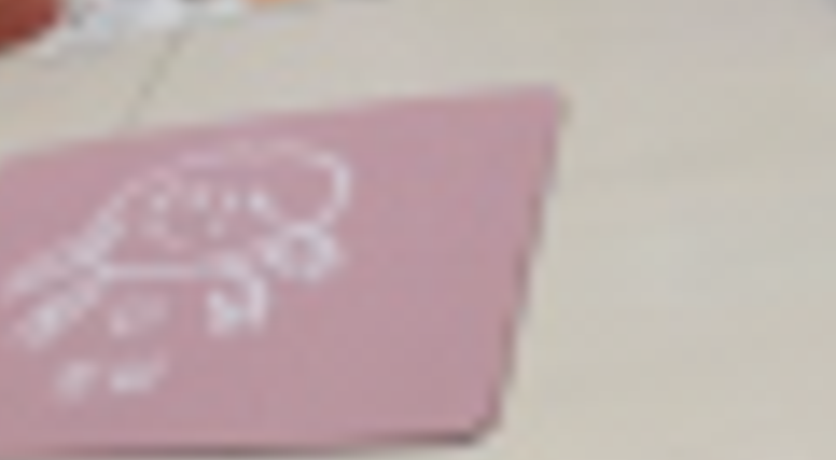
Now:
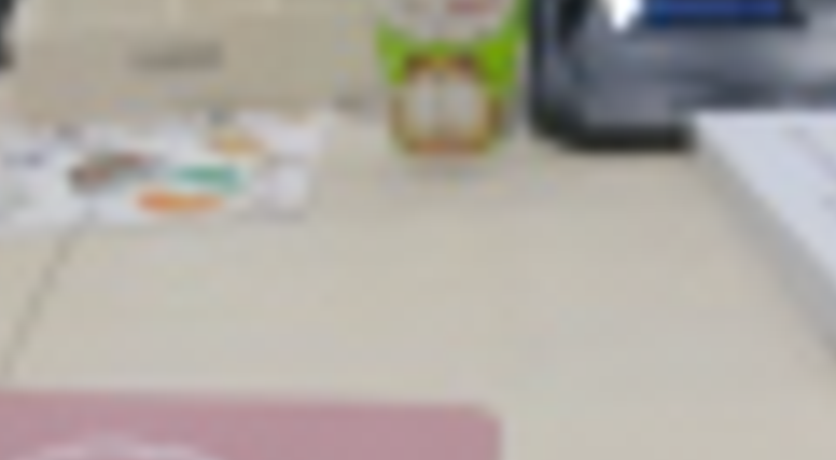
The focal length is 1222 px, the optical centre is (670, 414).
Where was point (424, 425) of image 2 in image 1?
[498, 105]
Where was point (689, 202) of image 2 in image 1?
out of view
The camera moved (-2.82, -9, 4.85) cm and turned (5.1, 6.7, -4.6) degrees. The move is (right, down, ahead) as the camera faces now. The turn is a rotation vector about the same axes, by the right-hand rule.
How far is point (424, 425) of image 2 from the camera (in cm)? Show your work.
Same point in image 1: (498, 105)
Lens distortion: too large to triangulate
Depth ≈ 41.1 cm
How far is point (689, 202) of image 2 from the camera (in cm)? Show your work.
Same point in image 1: out of view, so can't triangulate
Depth ≈ 57.5 cm
